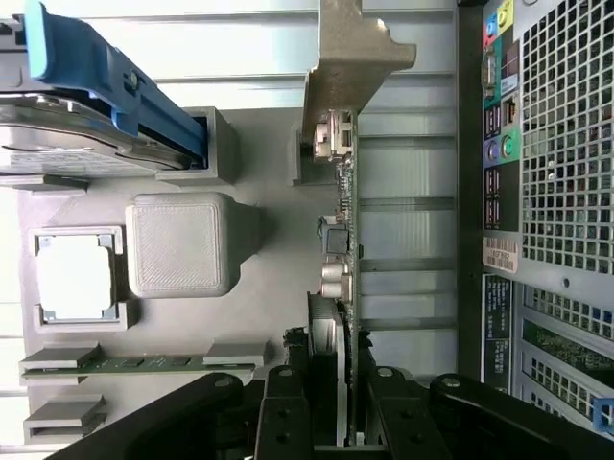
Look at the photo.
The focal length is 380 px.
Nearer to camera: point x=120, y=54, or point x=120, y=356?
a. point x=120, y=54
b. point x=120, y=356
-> a. point x=120, y=54
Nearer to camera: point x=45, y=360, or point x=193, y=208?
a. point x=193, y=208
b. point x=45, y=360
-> a. point x=193, y=208
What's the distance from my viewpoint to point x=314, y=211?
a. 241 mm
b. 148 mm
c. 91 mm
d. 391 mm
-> a. 241 mm
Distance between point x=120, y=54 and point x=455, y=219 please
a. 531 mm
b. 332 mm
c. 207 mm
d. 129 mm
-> c. 207 mm
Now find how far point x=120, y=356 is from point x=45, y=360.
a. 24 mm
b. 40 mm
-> b. 40 mm
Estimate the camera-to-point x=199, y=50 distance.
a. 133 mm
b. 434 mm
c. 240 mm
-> c. 240 mm
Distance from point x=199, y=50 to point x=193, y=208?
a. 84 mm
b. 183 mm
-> b. 183 mm
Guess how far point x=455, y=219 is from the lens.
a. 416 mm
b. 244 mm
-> b. 244 mm
